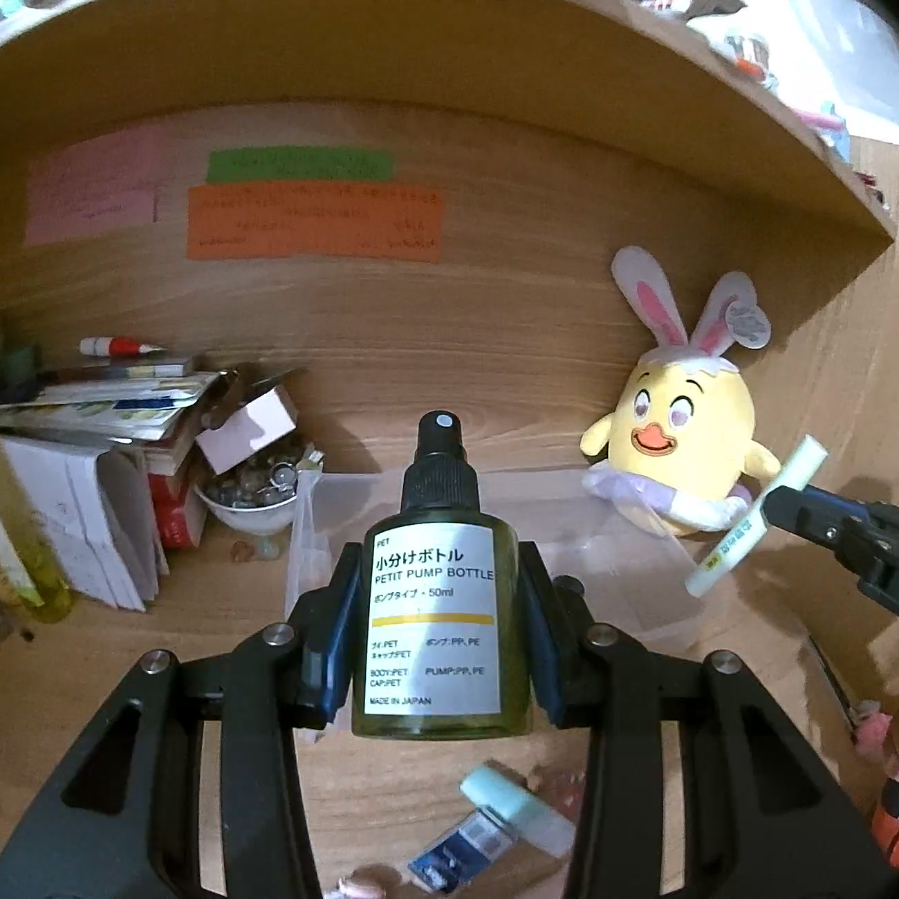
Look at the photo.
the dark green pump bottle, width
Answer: 1.4 inches
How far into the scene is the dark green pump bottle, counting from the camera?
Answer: 3.0 inches
